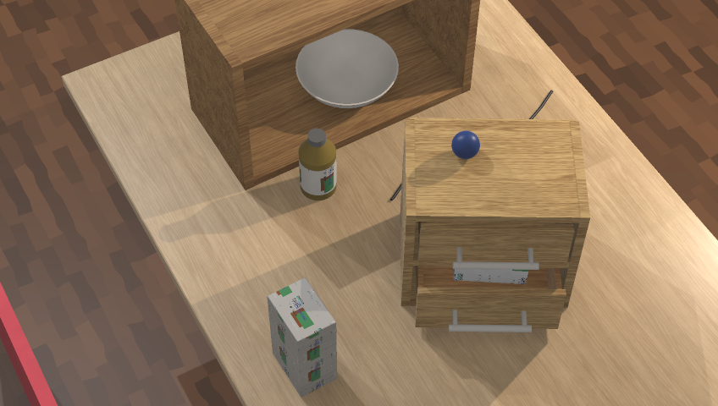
Input: Need depth of the bowl located at (347, 68) from the camera.
Output: 7.8 feet
Input: What distance separates the bottle located at (317, 166) from the camera?
Output: 7.0 feet
Input: how far away is pixel (275, 264) from the camera in this shot
Output: 7.0 feet
Input: Between pixel (307, 8) and pixel (383, 15), how much farther out is the latter?
Output: 1.2 feet
Input: distance from camera to the box located at (303, 337)?
Output: 6.1 feet
Input: Give me the range from the camera to pixel (410, 139).
Output: 6.5 feet
Input: distance camera the ball located at (466, 145)
Output: 6.3 feet
Input: Depth to pixel (466, 388), please.
Output: 6.6 feet
